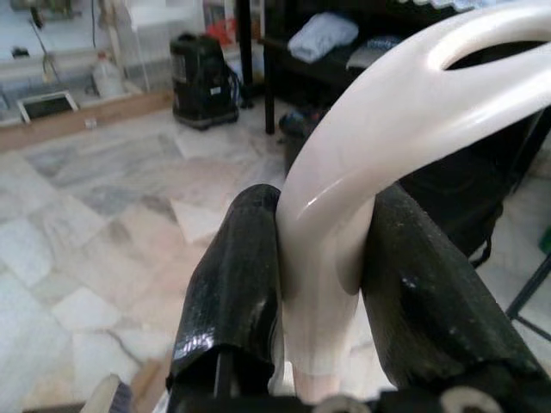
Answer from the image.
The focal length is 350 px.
Prompt: Quick one: depth of point (89, 244)? I need it in inches.
Response: 43.8 inches.

Prompt: Find the distance between point (153, 379) and the camera. I need it in inches.
Response: 30.5 inches.

Prompt: From where this photo was taken, how far away is point (76, 254)? I need it in inches.
Response: 42.6 inches.

Prompt: What's the 3D distance point (153, 379) to point (27, 319)? I need it in inches.
Response: 16.3 inches.

